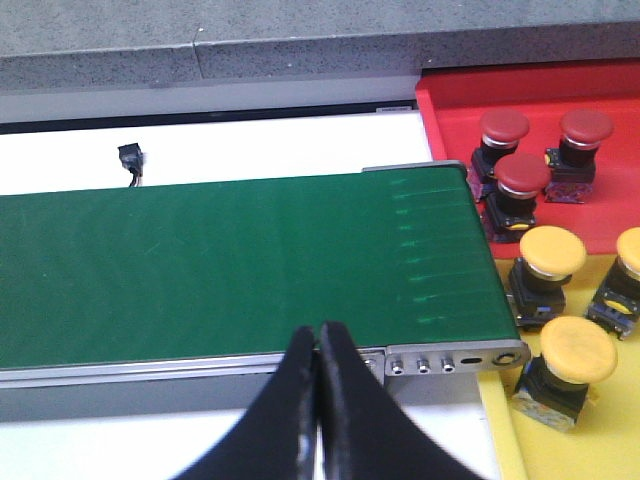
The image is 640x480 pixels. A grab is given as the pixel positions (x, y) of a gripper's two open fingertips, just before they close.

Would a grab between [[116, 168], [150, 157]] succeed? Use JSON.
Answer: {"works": true}

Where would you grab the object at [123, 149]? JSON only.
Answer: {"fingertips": [[112, 167], [154, 156]]}

